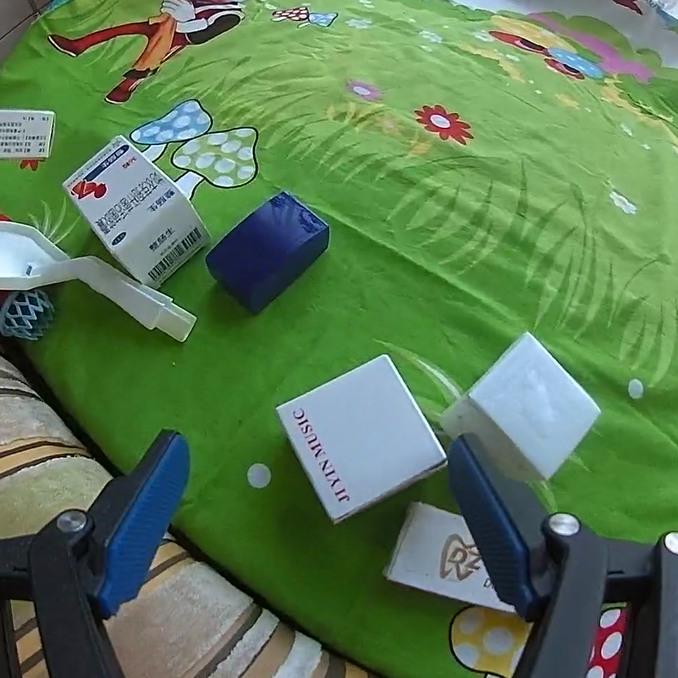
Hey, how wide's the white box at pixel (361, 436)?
1.6 inches
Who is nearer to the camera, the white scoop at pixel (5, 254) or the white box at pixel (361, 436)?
the white box
